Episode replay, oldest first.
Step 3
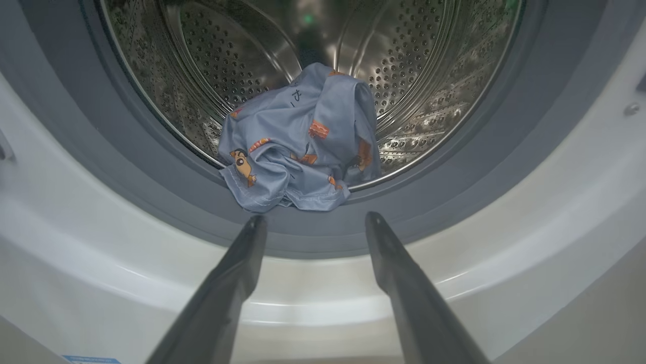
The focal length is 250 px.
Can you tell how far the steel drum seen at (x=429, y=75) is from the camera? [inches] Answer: 18.9 inches.
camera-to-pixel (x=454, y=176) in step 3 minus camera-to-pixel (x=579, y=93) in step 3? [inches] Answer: 2.4 inches.
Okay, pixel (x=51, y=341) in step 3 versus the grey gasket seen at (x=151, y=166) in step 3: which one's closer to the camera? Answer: The grey gasket seen at (x=151, y=166) in step 3.
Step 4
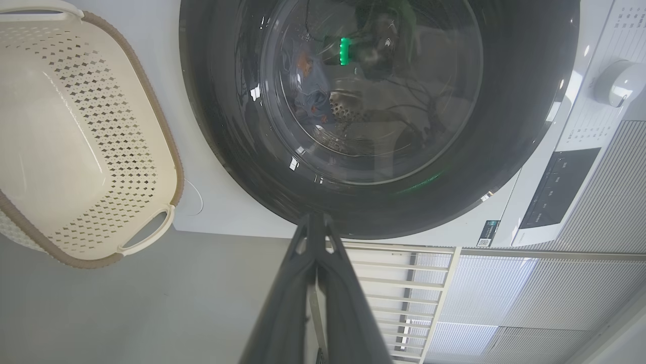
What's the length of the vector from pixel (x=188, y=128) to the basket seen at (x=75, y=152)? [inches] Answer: 7.0 inches.
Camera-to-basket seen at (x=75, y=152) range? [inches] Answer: 15.0 inches.
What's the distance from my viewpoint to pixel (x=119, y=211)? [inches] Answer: 15.4 inches.
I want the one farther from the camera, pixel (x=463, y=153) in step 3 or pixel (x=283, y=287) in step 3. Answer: Pixel (x=283, y=287) in step 3.
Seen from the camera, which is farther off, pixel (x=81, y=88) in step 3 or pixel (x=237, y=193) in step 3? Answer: Pixel (x=237, y=193) in step 3.
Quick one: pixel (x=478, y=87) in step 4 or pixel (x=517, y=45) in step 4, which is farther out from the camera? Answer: Pixel (x=478, y=87) in step 4.
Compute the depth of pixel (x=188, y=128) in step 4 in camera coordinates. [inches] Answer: 16.0 inches.
